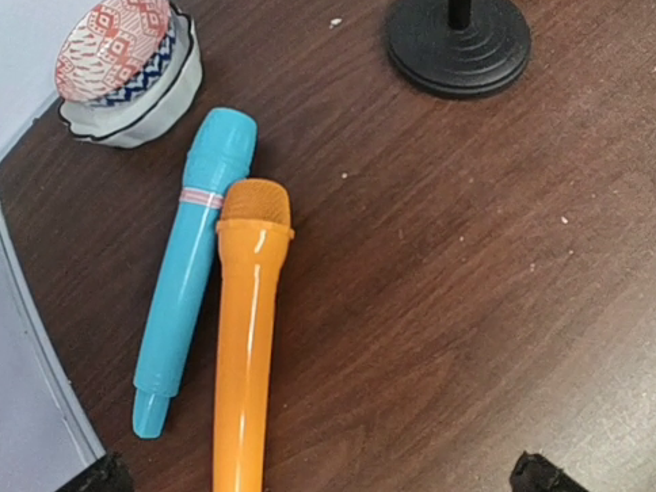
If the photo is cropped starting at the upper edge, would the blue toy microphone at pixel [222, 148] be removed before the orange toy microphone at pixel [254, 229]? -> Yes
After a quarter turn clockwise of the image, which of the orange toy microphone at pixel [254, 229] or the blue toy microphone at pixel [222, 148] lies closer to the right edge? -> The blue toy microphone
